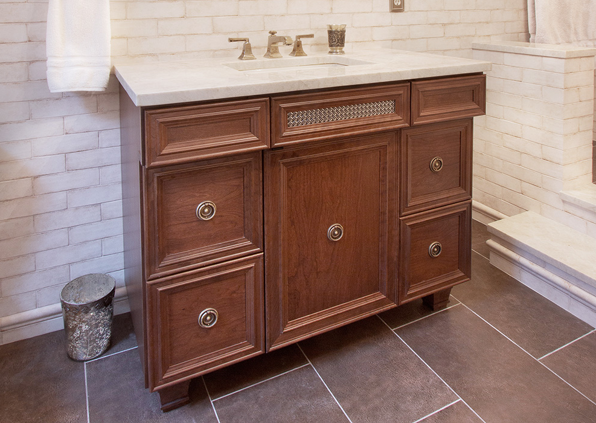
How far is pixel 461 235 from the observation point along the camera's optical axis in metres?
2.19

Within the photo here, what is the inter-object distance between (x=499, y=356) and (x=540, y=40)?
1.81 m

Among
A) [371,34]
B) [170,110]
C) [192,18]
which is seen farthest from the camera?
[371,34]

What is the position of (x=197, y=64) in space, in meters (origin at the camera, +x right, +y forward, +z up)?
(-0.37, 2.01, 0.55)

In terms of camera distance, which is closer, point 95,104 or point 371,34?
point 95,104

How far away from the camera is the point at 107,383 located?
6.19 feet

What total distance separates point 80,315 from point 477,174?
2.27m

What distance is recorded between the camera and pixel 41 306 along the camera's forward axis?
2.13 metres

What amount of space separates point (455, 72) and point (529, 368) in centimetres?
109

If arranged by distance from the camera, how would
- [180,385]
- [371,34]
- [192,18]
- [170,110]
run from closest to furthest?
1. [170,110]
2. [180,385]
3. [192,18]
4. [371,34]

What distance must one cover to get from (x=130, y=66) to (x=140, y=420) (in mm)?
1218

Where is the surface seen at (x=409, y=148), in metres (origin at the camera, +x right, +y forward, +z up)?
(0.40, 1.93, 0.22)

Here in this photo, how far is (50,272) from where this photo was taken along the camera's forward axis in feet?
6.91

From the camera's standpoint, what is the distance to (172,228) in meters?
1.59

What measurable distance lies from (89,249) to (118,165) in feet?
1.18

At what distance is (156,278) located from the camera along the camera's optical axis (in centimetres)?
160

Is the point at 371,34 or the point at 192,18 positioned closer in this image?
the point at 192,18

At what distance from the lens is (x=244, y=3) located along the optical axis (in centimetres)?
217

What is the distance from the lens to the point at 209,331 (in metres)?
1.73

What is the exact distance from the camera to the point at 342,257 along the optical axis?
75.6 inches

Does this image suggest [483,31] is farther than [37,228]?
Yes

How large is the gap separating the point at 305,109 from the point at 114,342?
120cm

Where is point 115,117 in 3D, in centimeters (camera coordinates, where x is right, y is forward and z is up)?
(-70, 206, 36)
